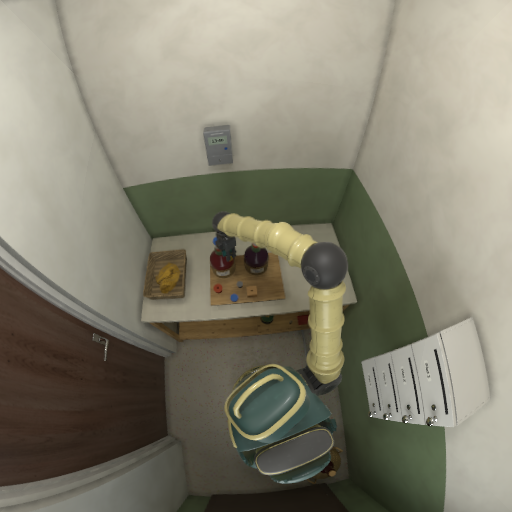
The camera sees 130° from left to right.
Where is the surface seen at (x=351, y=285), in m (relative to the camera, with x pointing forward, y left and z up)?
(1.400, -0.636, -0.196)

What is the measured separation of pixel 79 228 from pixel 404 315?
1534 mm

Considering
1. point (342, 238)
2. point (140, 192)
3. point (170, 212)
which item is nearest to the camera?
point (140, 192)

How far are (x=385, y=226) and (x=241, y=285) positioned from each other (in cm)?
88.6

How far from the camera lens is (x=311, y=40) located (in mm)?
615

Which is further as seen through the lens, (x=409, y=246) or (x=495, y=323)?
(x=409, y=246)

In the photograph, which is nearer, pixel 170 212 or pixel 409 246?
pixel 409 246

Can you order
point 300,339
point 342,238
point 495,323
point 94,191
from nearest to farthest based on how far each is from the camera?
1. point 495,323
2. point 94,191
3. point 342,238
4. point 300,339

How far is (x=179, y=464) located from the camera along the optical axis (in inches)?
48.32

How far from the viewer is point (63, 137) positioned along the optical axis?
60.1 cm

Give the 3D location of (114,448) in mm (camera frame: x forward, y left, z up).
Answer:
(748, 792, -1077)

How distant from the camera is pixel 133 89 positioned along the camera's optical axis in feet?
2.338

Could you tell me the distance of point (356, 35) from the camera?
568 millimetres

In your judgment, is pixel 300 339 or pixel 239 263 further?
pixel 300 339

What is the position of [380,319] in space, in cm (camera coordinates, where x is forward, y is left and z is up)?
(109.0, -69.4, -35.4)

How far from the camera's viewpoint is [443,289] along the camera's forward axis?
0.627 metres

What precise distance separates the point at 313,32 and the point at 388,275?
119.4 cm

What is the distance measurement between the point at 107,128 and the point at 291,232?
3.480 feet

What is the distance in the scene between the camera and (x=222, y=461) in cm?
134.4

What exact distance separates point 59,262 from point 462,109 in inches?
59.85

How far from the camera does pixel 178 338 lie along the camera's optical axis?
182.1 centimetres

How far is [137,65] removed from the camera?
62.1 centimetres

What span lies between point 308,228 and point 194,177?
90.4 cm
